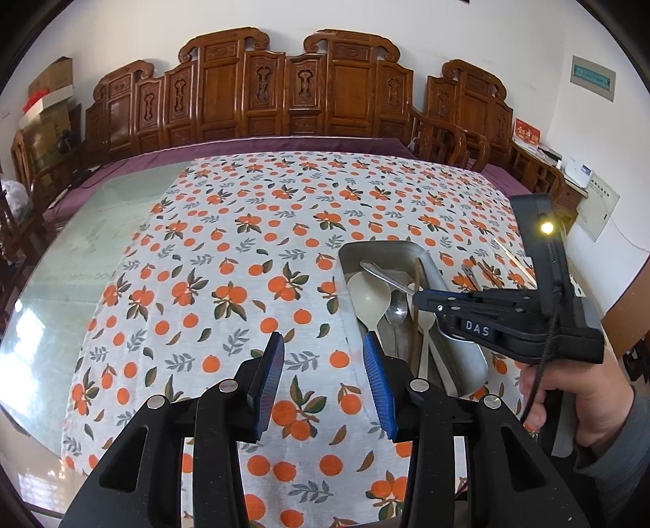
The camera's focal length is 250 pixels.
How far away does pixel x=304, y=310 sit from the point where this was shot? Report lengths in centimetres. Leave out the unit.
30.0
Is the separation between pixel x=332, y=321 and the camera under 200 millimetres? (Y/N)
N
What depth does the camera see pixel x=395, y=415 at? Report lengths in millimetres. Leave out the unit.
73
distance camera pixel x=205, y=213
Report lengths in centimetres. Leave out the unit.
43.2
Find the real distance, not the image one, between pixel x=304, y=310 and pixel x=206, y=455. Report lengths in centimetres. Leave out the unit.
25.0
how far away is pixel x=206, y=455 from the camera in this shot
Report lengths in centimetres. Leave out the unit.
5.0
